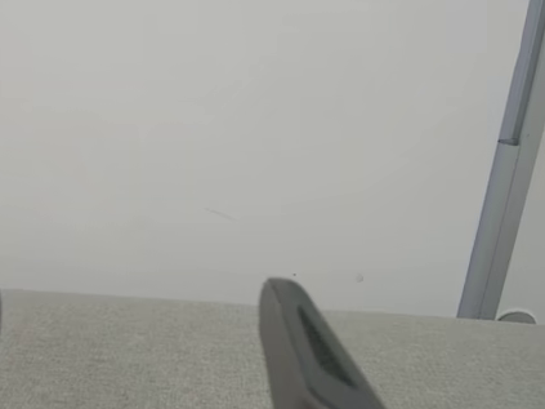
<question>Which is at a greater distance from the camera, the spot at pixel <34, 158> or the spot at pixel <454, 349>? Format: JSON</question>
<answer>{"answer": "spot at pixel <34, 158>"}</answer>
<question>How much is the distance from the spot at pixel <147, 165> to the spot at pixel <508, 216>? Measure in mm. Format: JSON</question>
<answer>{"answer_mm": 382}</answer>
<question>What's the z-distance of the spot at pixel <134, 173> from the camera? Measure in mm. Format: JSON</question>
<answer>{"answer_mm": 624}</answer>
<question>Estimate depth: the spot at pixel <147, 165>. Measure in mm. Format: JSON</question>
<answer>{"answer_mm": 623}</answer>
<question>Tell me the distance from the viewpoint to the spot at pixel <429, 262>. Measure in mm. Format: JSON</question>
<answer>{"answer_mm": 706}</answer>
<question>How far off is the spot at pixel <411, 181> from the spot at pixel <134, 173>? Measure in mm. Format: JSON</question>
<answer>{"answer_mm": 268}</answer>
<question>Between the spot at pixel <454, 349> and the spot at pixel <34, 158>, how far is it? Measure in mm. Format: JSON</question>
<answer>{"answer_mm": 400}</answer>
